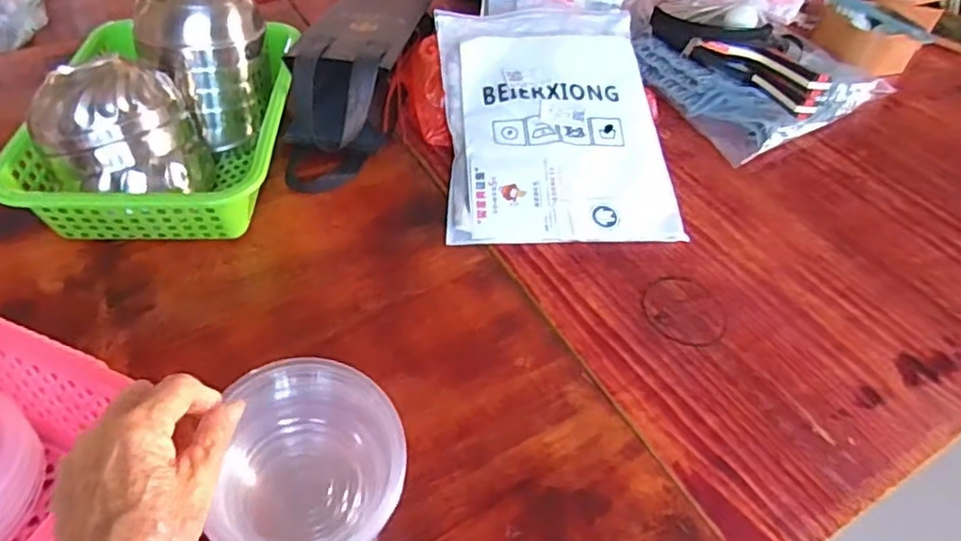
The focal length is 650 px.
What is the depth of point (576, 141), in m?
0.68
